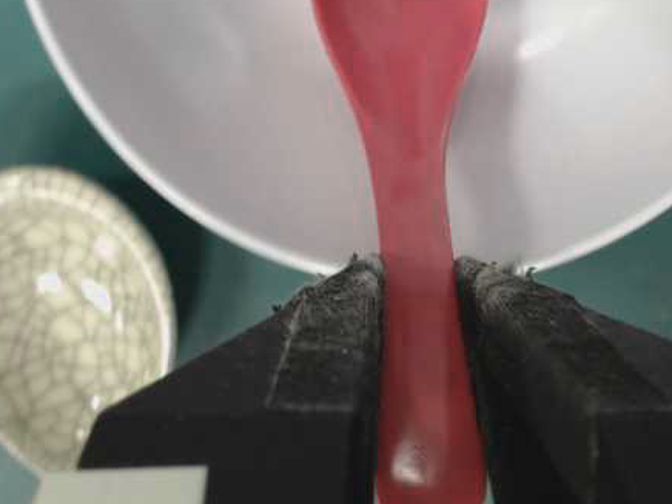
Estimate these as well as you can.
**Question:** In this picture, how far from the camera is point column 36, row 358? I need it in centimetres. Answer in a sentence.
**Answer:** Point column 36, row 358 is at a depth of 27.3 centimetres.

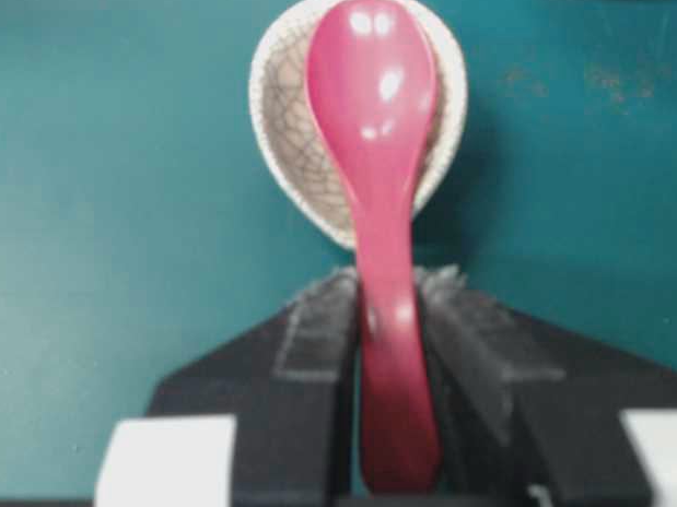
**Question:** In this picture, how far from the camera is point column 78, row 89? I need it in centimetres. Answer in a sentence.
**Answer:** Point column 78, row 89 is at a depth of 24.0 centimetres.

